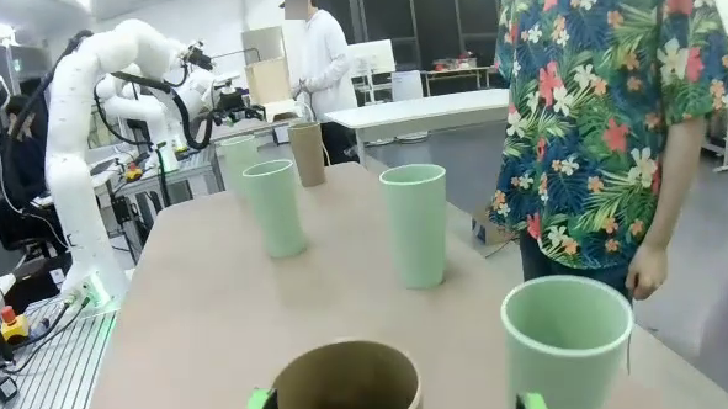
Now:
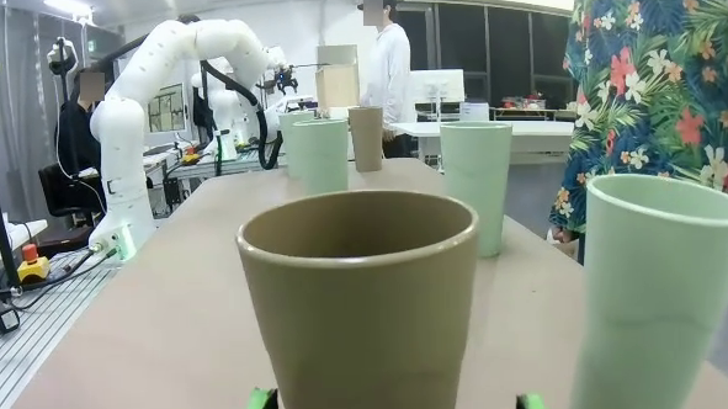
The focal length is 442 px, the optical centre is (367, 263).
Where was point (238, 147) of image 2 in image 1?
[177, 152]
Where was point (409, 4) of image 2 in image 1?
out of view
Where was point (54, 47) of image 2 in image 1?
out of view
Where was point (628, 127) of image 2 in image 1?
[558, 137]
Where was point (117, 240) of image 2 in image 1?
[88, 288]
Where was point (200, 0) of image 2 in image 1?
[121, 3]
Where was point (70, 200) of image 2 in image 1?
[23, 232]
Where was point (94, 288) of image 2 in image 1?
[77, 340]
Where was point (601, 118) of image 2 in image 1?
[531, 126]
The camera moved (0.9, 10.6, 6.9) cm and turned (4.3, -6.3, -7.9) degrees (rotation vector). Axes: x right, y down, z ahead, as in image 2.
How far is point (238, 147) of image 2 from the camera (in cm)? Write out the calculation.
In image 1: (177, 152)
Lens distortion: too large to triangulate
Depth ≈ 277.1 cm
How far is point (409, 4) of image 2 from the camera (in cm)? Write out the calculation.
In image 1: out of view, so can't triangulate
Depth ≈ 505.8 cm
